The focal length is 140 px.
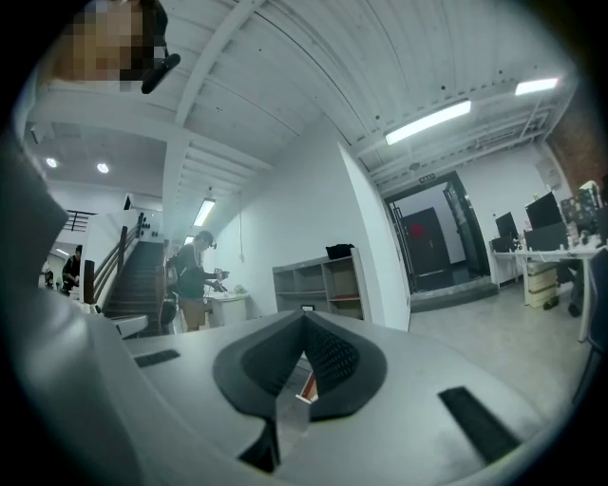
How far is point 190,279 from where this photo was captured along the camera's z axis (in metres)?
1.310

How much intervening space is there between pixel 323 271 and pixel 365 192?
37.86 inches

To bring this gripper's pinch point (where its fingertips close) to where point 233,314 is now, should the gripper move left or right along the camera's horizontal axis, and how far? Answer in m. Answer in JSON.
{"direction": "left", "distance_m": 0.843}

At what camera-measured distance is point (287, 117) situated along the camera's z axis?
4.474 ft

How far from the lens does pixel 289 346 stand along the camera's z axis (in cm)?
8.3

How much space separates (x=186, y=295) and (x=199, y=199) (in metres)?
2.093

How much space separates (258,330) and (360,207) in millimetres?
1118

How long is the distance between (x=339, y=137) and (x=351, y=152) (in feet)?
0.944

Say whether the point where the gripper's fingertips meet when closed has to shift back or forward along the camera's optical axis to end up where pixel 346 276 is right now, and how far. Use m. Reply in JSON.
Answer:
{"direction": "forward", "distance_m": 0.953}

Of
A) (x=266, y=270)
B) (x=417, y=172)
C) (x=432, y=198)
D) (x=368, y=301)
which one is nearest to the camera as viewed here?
(x=368, y=301)

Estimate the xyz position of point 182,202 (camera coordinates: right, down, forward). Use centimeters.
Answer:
(-258.7, -76.0, 244.7)

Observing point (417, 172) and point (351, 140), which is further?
point (417, 172)

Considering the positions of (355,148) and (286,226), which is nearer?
(286,226)

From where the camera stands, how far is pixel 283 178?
1.710 m

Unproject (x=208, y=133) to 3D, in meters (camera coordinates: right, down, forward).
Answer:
(-1.125, -1.234, 1.257)

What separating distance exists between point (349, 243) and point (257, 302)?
4.982 feet

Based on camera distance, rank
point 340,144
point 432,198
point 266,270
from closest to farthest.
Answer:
1. point 340,144
2. point 266,270
3. point 432,198

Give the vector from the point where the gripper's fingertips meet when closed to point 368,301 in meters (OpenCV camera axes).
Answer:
(0.456, 0.393, 0.802)

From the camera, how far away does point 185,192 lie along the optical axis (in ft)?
7.187

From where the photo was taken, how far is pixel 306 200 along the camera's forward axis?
141.1cm

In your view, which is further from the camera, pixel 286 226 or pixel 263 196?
pixel 263 196

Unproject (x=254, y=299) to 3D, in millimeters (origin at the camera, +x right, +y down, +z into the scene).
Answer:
(-729, 889, 1910)

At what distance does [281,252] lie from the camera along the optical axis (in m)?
1.591

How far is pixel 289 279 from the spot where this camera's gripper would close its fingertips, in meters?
1.420

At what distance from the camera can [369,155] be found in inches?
82.46

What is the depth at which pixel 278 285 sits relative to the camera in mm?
1450

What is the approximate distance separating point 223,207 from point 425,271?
5.733 m
